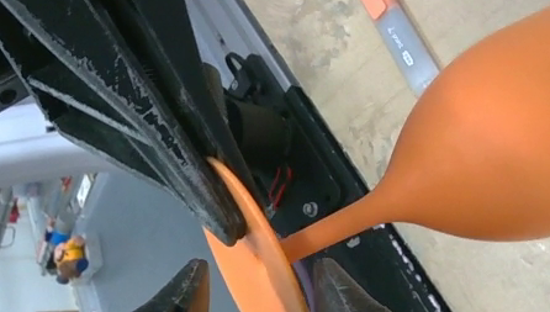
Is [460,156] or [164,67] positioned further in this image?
[460,156]

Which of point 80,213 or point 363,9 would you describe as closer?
point 363,9

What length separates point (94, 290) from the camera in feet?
2.731

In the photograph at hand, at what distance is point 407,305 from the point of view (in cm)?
38.9

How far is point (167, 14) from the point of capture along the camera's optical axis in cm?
13.9

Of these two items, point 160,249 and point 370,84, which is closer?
point 370,84

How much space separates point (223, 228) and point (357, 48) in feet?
1.115

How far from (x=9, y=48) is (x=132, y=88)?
0.145 ft

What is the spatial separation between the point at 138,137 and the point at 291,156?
1.130ft

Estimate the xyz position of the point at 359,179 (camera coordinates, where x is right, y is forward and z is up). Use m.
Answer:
(0.069, 0.445, -0.020)

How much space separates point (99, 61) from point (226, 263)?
7.7 cm

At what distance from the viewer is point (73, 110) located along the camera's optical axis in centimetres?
17.8

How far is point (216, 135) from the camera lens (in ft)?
0.476

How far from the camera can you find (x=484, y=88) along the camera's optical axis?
16.6 centimetres

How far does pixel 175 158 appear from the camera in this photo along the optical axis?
141 millimetres

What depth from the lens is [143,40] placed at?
14.0 cm

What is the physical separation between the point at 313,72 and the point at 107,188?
45.2 centimetres

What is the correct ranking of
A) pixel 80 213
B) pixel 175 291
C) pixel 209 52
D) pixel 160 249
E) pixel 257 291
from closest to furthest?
pixel 175 291
pixel 257 291
pixel 209 52
pixel 160 249
pixel 80 213

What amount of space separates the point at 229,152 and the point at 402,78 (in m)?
0.300

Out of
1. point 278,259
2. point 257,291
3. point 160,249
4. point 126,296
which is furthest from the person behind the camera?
point 126,296

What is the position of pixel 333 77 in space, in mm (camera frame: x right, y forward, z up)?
(51, 479, 68)

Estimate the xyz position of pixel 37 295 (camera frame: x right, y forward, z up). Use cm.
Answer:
(-121.6, 264.9, -71.1)

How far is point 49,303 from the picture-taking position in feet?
8.709
